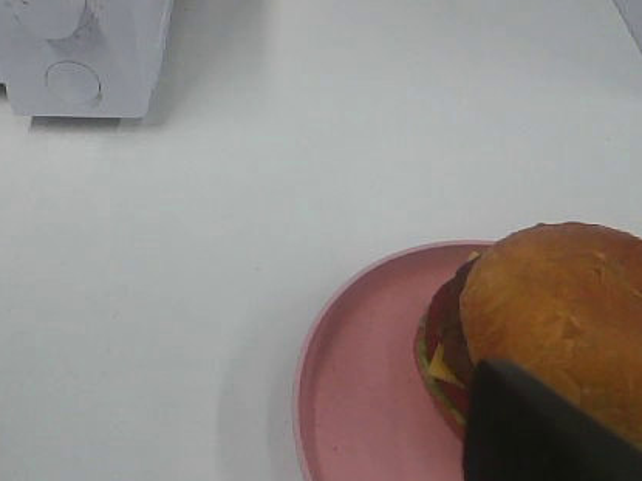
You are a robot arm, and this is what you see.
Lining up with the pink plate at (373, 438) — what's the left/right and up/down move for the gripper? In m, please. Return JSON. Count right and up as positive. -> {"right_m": 0.068, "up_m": -0.156}
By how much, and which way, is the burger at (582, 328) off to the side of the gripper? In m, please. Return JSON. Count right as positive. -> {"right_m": 0.135}
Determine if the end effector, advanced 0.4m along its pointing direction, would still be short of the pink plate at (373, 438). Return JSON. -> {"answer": false}
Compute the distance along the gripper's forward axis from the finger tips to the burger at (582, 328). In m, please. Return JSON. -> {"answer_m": 0.155}
